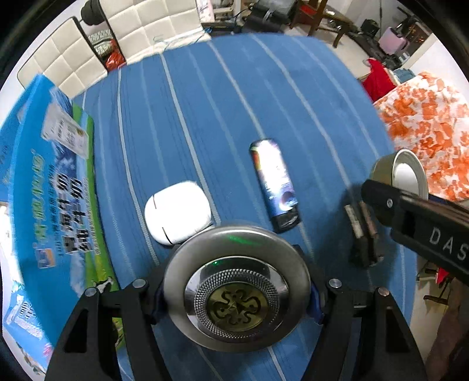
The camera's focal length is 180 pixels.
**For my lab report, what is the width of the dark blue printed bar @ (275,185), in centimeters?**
around 3.0 cm

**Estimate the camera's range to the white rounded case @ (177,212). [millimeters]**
around 139 mm

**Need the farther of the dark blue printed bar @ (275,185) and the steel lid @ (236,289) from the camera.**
the dark blue printed bar

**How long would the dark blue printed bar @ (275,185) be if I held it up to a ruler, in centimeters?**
around 9.2 cm

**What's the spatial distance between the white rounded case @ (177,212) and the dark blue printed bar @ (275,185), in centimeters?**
around 9.0 cm

